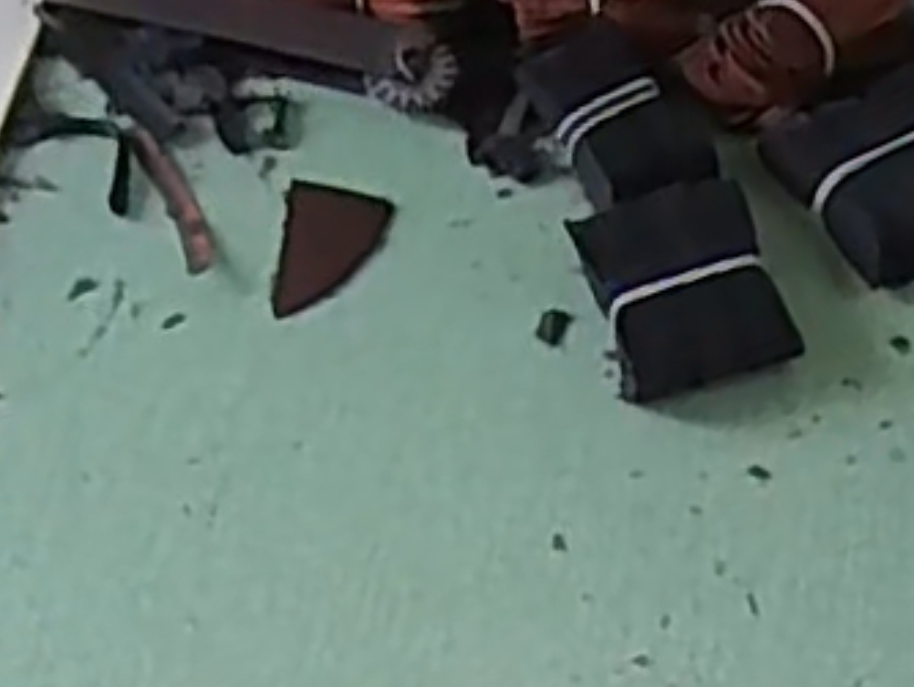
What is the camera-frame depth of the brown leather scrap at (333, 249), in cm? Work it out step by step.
Opposite edges: (295, 180), (295, 315)
Real size parallel to the image plane ≈ 4.8 cm
Size in the image = 315 − 180 = 135 px
Focal length ≈ 1580 px
Distance = focal length × real size / size in the image = 1580 × 4.8 / 135 = 56.2 cm
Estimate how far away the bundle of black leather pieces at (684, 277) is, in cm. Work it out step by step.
Opposite edges: (653, 192), (718, 384)
Real size parallel to the image plane ≈ 6.9 cm
Size in the image = √((718 − 653)² + (384 − 192)²) = 203 px
Distance = focal length × real size / size in the image = 1580 × 6.9 / 203 = 53.7 cm
